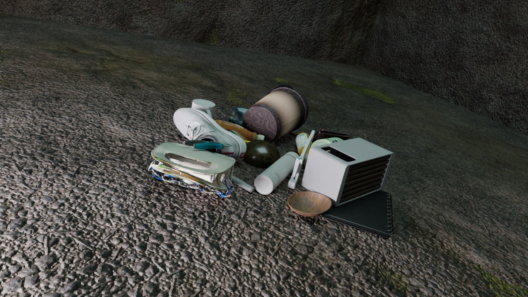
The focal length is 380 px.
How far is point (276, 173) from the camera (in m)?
1.01
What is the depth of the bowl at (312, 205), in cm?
91.1
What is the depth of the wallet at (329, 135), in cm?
131.0
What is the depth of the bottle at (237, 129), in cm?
120.9
